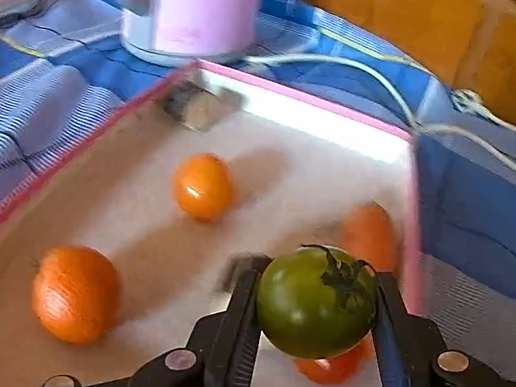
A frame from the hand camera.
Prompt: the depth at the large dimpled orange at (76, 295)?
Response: It's roughly 0.124 metres from the lens.

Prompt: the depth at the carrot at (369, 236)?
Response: It's roughly 0.211 metres from the lens.

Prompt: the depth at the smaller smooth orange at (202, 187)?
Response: It's roughly 0.205 metres from the lens.

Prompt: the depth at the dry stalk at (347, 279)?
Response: It's roughly 0.100 metres from the lens.

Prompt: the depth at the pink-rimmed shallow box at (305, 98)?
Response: It's roughly 0.323 metres from the lens.

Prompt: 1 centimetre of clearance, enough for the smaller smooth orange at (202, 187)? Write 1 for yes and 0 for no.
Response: 0

